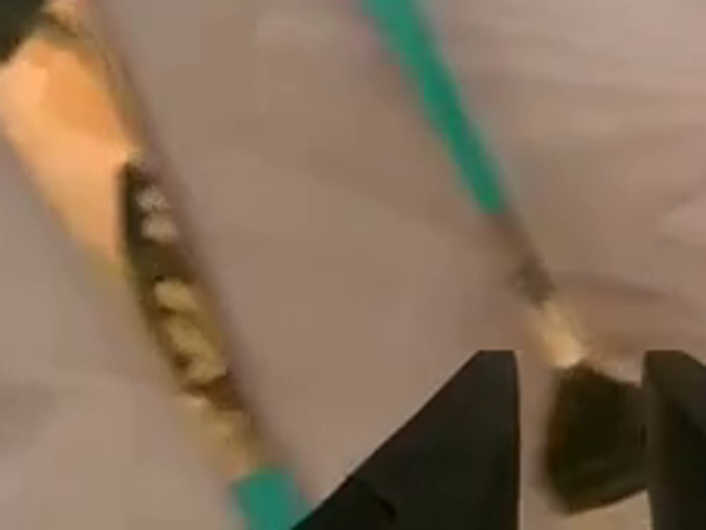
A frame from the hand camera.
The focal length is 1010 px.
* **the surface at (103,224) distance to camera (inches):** 6.5
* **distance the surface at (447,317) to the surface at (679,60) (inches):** 2.2
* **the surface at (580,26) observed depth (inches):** 6.1
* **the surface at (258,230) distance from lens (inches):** 6.5
